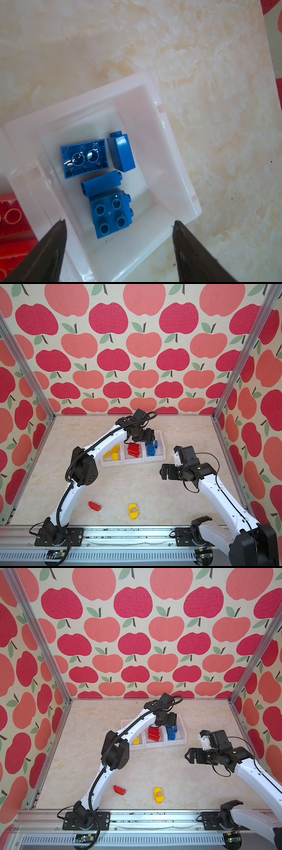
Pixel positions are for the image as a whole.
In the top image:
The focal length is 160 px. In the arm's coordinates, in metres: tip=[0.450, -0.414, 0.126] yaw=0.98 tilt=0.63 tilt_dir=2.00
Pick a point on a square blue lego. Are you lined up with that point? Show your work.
Square blue lego: at (110, 215)
Where the gripper would land if it went straight down: (95, 200)
Offset right in the image ≈ 0.013 m
Offset up in the image ≈ -0.014 m
Image right, in the arm's axes = (cos(yaw), sin(yaw)) = (cos(0.98), sin(0.98)) = (0.557, 0.830)
Image up, in the arm's axes = (-sin(yaw), cos(yaw)) = (-0.830, 0.557)
Move = offset right * image right + offset up * image up = 0.013 * (0.557, 0.830) + (-0.014) * (-0.830, 0.557) = (0.019, 0.003) m
Goal = tip + move = (0.450, -0.414) + (0.019, 0.003) = (0.469, -0.411) m
Length of the move = sqrt(0.019^2 + 0.003^2) = 0.019 m
Lined up (within 0.02 m)? 0.019 < 0.02, so yes
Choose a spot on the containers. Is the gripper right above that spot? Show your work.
Containers: at (141, 117)
Where the gripper would land if it went straight down: (95, 200)
Offset right in the image ≈ 0.044 m
Offset up in the image ≈ 0.074 m
Image right, in the arm's axes = (cos(yaw), sin(yaw)) = (cos(0.98), sin(0.98)) = (0.557, 0.830)
Image up, in the arm's axes = (-sin(yaw), cos(yaw)) = (-0.830, 0.557)
Move = offset right * image right + offset up * image up = 0.044 * (0.557, 0.830) + 0.074 * (-0.830, 0.557) = (-0.037, 0.078) m
Goal = tip + move = (0.450, -0.414) + (-0.037, 0.078) = (0.413, -0.336) m
Length of the move = sqrt((-0.037)^2 + 0.078^2) = 0.086 m
Lined up (within 0.02 m)? 0.086 >= 0.02, so no
